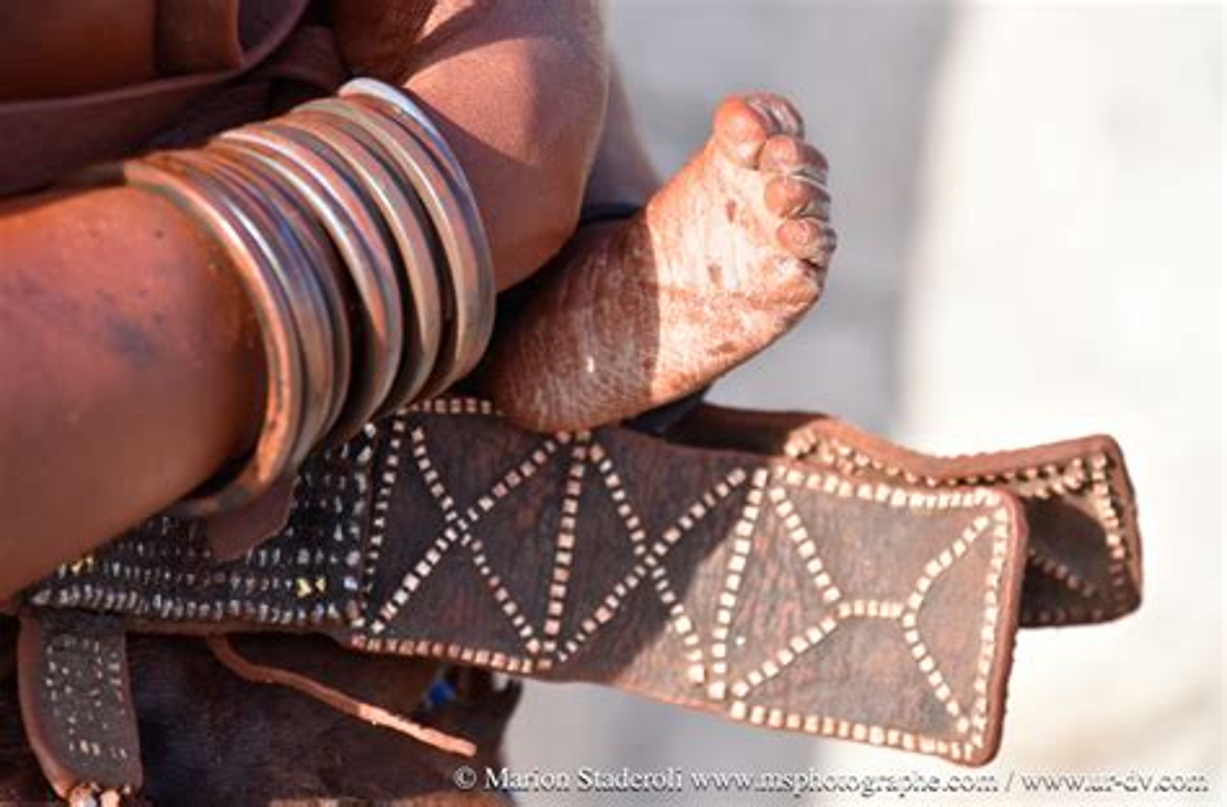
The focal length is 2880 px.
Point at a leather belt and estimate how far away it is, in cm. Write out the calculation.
Location: (632, 570)
Endpoints: (27, 601), (1137, 554)
Apparent size = √((1137 − 27)² + (601 − 554)²) = 1111 px
Actual size ≈ 22.0 cm
Distance = focal length × actual size / apparent size = 2880 × 22.0 / 1111 = 57.0 cm
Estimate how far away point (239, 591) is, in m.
0.55
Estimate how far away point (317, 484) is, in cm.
55.6
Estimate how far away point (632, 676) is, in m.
0.57
